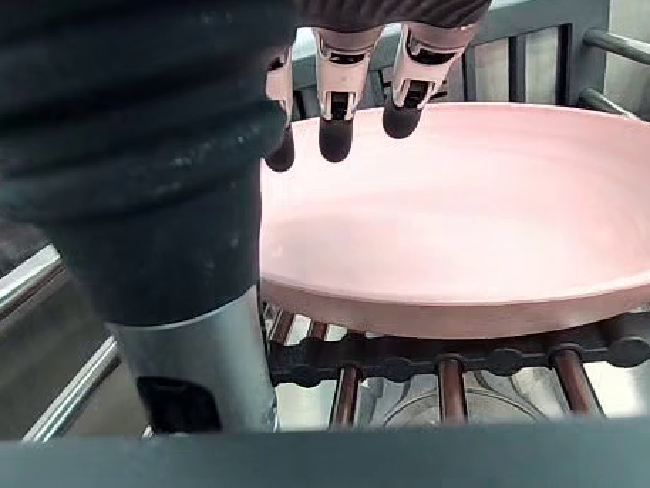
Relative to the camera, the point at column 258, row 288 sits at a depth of 0.07 meters.
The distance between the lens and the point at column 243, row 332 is 0.07 meters.
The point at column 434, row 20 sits 0.08 meters from the camera.
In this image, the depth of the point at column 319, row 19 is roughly 0.08 meters.
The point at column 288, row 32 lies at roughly 0.06 meters from the camera.
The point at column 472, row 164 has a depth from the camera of 0.26 meters.
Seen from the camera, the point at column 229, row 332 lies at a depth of 0.07 meters.
